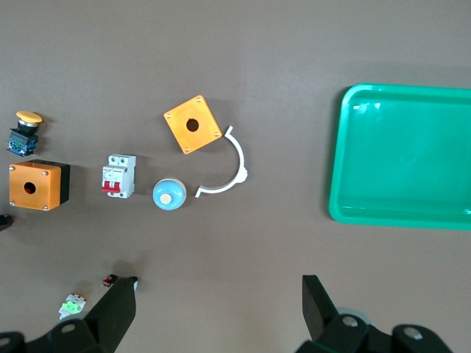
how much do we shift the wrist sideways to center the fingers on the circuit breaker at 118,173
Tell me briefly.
Close to 193 millimeters to the left.
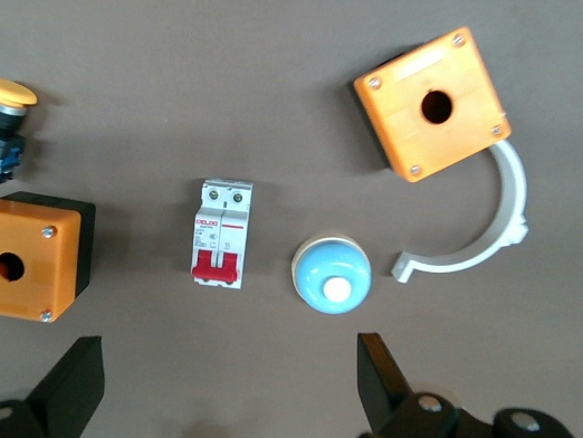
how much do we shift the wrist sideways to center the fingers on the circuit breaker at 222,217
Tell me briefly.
Close to 12 millimeters to the left.
